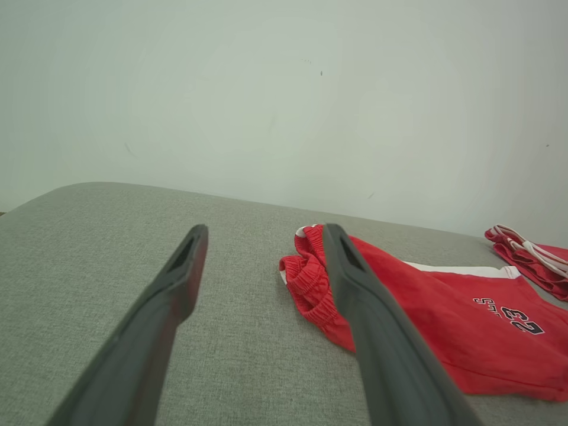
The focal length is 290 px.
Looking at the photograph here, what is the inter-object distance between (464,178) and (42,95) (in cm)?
92.5

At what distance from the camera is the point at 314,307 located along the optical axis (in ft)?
0.819

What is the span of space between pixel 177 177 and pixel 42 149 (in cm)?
29.9

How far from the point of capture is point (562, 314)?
0.323m

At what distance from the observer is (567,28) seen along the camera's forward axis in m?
0.566

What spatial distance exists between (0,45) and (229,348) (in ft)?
2.408

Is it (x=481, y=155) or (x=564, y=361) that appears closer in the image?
(x=564, y=361)

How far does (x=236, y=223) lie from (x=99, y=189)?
24.4cm

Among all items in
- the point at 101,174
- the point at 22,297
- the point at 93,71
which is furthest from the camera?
the point at 101,174

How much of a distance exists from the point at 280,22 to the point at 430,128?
1.222 ft

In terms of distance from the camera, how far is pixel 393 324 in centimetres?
6.8

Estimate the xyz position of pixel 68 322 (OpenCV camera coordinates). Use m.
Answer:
(-0.169, 0.087, 0.210)

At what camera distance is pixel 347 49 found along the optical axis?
551mm

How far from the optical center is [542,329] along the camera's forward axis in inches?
11.88

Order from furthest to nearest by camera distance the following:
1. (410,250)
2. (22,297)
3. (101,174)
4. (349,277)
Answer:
(101,174)
(410,250)
(22,297)
(349,277)

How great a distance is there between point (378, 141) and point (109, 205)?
525 mm

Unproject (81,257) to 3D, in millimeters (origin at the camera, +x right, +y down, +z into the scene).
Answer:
(-205, 46, 275)

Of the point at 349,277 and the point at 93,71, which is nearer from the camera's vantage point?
the point at 349,277

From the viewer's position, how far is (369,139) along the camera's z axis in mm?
620

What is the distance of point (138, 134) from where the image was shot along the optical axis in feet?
1.894

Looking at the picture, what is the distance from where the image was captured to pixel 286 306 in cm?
26.8

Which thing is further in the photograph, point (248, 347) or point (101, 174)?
point (101, 174)

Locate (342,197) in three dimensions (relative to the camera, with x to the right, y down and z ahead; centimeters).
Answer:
(13.1, -3.4, 66.7)
